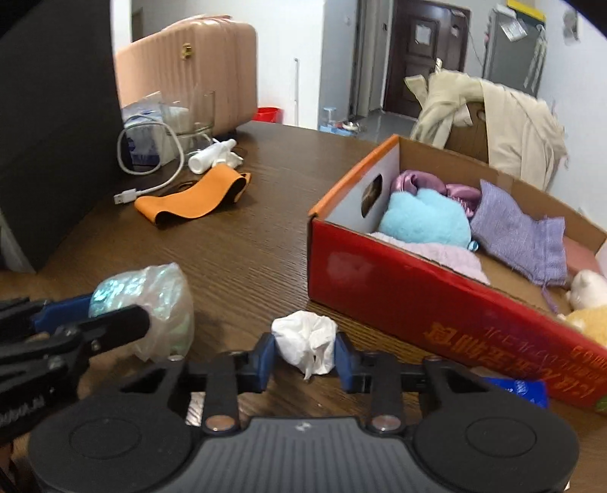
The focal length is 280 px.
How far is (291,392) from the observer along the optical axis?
0.508ft

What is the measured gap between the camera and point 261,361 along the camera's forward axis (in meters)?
0.104

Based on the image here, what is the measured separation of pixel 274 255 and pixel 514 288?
230 millimetres

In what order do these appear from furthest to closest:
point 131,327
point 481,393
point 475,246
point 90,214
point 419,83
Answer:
point 419,83
point 90,214
point 475,246
point 131,327
point 481,393

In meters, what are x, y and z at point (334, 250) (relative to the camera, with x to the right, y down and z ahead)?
(0.016, -0.013, 0.158)

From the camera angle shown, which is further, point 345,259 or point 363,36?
point 363,36

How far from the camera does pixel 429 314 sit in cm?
15.2

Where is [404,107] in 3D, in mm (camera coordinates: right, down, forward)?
(1542, -2593, 3658)

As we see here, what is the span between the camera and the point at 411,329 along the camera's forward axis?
168 mm

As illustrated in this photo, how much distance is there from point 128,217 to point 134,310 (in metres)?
0.221

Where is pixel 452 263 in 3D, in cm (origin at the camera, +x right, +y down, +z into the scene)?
(10.1, -0.7, 17.7)

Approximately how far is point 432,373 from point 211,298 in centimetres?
16.7

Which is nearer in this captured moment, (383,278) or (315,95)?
(383,278)

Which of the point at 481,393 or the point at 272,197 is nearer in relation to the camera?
the point at 481,393

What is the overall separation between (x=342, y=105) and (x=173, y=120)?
3037mm

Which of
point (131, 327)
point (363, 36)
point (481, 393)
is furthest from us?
point (363, 36)

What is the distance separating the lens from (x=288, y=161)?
38.3cm

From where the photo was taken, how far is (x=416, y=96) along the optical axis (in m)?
0.792

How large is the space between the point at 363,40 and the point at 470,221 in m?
3.737

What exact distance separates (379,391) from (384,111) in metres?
4.737

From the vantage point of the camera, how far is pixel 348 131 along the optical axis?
8.406 feet

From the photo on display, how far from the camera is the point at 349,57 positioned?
7.994 feet

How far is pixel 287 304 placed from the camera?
20.2 centimetres
